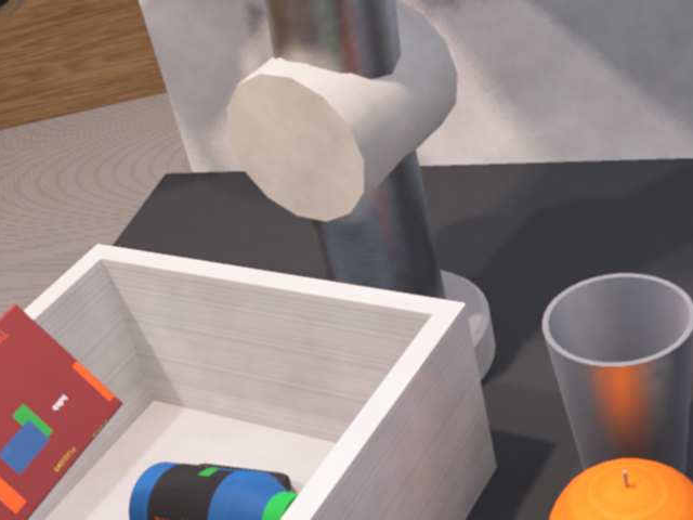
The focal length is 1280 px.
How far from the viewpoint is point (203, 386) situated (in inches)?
32.51

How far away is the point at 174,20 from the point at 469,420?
21.82 inches

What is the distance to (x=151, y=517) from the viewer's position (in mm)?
675

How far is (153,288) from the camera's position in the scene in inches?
31.17

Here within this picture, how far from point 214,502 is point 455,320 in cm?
15.6

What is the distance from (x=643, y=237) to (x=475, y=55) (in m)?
0.238

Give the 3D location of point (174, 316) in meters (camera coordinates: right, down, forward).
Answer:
(-0.106, 0.035, 0.798)

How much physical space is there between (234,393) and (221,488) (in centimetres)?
16.5

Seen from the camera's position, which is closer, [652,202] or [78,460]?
[78,460]

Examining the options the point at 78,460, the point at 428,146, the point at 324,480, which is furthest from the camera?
the point at 428,146

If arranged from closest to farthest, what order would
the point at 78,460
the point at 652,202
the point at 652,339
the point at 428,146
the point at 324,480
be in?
1. the point at 324,480
2. the point at 652,339
3. the point at 78,460
4. the point at 652,202
5. the point at 428,146

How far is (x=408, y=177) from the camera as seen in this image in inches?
29.42

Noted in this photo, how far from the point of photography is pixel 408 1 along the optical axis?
3.432ft

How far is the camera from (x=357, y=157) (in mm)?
688

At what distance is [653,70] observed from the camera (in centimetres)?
102.0

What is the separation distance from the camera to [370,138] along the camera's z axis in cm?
69.1

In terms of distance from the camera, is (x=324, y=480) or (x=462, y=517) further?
(x=462, y=517)

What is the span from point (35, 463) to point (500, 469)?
32.5cm

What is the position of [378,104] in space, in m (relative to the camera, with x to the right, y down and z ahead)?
(0.017, -0.084, 0.696)

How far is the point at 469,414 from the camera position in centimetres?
70.6

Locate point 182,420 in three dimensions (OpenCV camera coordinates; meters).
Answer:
(-0.107, 0.105, 0.840)

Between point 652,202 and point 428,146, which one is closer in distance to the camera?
point 652,202

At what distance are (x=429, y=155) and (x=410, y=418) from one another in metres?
0.513
